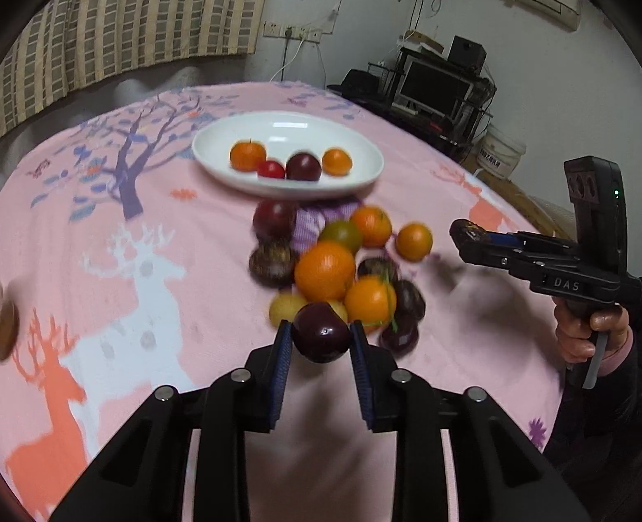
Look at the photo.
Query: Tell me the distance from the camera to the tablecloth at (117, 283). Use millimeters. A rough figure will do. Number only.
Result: 159
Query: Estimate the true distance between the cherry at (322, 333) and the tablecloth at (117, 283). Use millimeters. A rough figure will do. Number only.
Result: 176
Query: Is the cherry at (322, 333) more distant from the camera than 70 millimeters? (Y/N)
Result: Y
